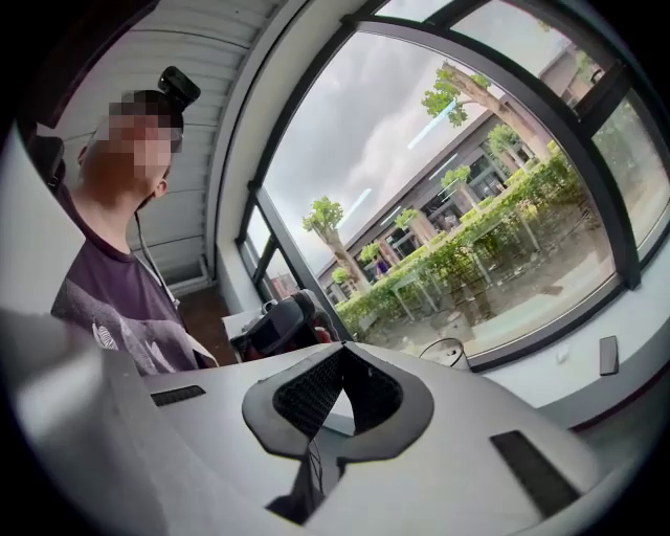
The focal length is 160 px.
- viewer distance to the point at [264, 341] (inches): 6
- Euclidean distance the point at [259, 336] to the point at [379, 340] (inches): 42
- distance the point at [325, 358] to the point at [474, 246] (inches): 34
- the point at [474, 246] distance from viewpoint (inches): 24
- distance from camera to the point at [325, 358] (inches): 3
